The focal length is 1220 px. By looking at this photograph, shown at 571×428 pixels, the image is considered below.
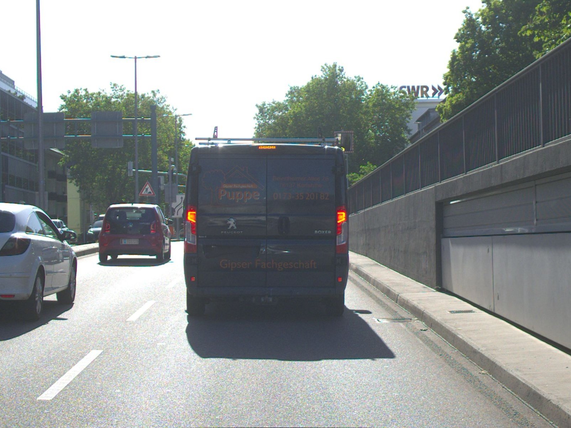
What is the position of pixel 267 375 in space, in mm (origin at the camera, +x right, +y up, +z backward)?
(-157, -1394, -10598)

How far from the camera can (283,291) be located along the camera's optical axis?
14482 mm

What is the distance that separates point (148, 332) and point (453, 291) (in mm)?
5471

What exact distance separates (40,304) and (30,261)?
1.93 ft

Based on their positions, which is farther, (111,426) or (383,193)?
(383,193)

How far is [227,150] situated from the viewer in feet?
47.3

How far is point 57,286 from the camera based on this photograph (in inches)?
604

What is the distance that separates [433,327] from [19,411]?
6.90 m

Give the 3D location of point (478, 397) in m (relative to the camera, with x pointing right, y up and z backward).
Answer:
(1.49, -1.41, -9.48)

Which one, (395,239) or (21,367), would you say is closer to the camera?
(21,367)

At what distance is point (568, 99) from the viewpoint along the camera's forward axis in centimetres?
1163

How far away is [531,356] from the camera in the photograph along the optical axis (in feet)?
35.0

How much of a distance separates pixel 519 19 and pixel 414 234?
36193mm

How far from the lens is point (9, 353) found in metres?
11.9

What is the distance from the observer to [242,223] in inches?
566

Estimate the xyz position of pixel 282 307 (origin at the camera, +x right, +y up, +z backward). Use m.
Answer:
(-0.03, -1.10, -14.32)

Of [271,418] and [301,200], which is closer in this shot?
[271,418]

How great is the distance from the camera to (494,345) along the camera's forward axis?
11.6m

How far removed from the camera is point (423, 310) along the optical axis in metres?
15.9

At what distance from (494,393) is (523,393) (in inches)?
11.9

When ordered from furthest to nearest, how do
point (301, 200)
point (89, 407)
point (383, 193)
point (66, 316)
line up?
point (383, 193)
point (66, 316)
point (301, 200)
point (89, 407)

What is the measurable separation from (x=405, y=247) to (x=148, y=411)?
15.0m

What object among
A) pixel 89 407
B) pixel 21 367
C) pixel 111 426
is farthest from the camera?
pixel 21 367
